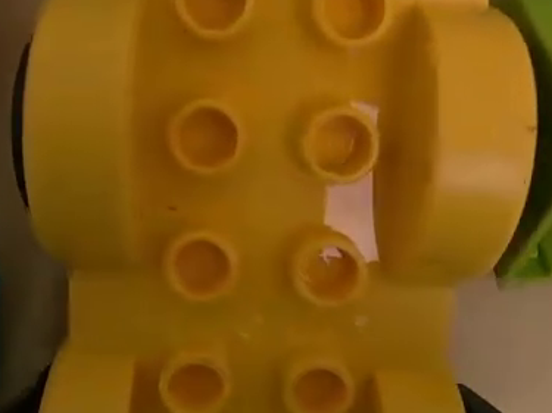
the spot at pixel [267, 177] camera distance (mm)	73
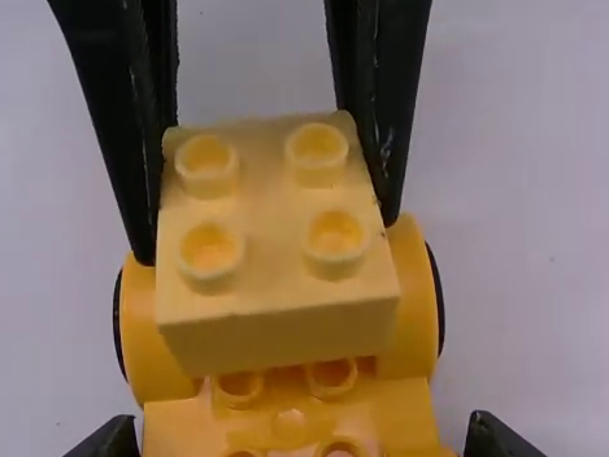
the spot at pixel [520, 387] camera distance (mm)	109
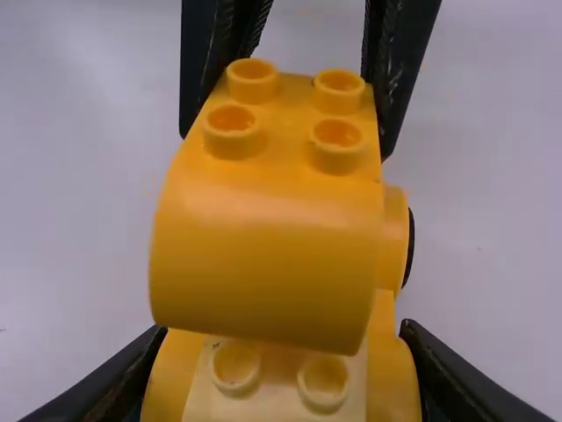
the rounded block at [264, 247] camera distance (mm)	50
